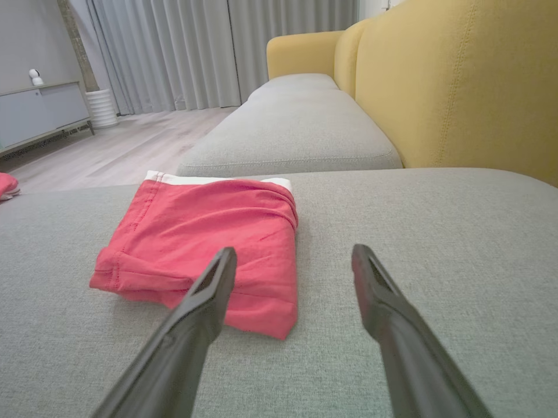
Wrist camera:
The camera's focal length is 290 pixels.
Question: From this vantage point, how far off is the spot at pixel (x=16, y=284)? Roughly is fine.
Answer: 27cm.

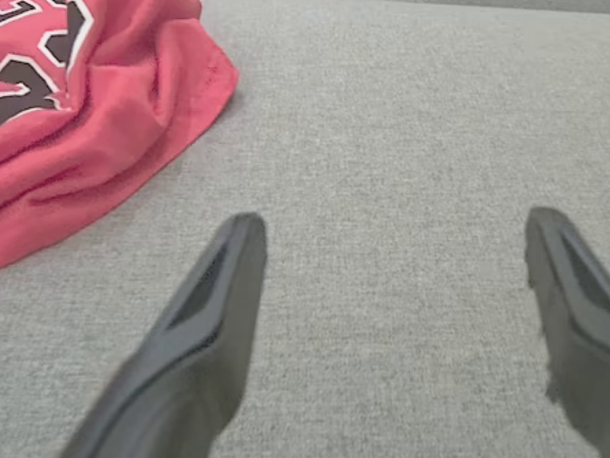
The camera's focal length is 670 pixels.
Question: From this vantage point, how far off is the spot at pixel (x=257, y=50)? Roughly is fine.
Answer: 38cm.

